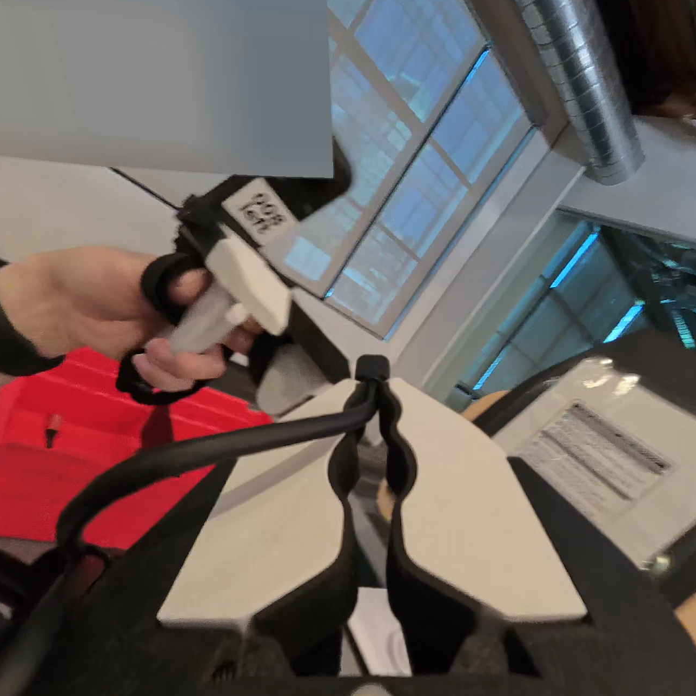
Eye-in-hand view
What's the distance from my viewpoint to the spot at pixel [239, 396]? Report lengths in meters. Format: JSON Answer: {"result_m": 2.882}
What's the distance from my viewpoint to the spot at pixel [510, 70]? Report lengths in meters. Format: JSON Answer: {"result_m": 3.257}
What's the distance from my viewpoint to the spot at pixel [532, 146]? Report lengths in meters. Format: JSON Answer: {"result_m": 3.579}
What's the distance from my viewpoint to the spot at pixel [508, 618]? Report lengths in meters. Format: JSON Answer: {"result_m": 0.057}
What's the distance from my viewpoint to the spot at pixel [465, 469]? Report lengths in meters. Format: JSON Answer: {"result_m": 0.088}
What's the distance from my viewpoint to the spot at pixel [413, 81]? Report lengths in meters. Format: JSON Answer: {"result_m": 3.106}
